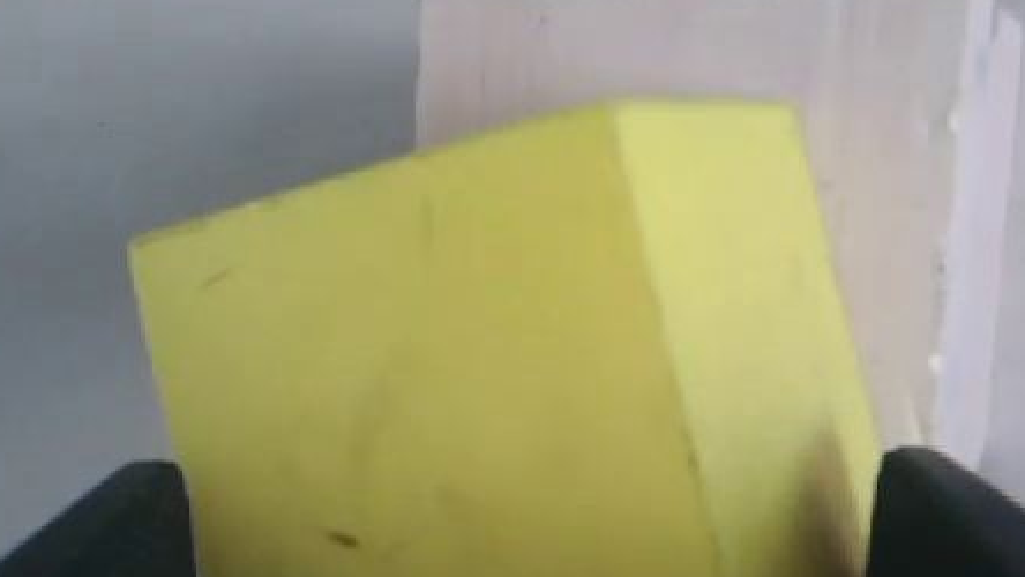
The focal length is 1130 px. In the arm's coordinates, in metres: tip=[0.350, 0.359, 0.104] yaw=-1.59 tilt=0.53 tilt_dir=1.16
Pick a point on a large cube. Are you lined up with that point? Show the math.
Large cube: pixel (518, 411)
Going straight down, the gripper lands at: (532, 541)
Error right in the image: about 0.005 m
Error up in the image: about 0.019 m
Image right, in the arm's axes = (cos(yaw), sin(yaw)) = (cos(-1.59), sin(-1.59)) = (-0.019, -1.000)
Image up, in the arm's axes = (-sin(yaw), cos(yaw)) = (1.000, -0.019)
Move = error right * image right + error up * image up = 0.005 * (-0.019, -1.000) + 0.019 * (1.000, -0.019) = (0.019, -0.005) m
Goal = tip + move = (0.350, 0.359) + (0.019, -0.005) = (0.369, 0.354) m
Distance to move = sqrt(0.019^2 + (-0.005)^2) = 0.01965 m
Lined up (within 0.02 m)? 0.01965 < 0.02, so yes
